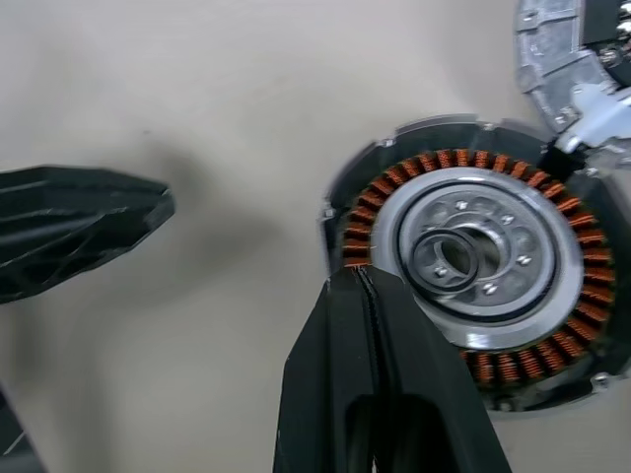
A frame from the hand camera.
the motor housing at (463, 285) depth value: 111 millimetres
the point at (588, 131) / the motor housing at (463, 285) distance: 62 millimetres
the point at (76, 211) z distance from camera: 99 millimetres
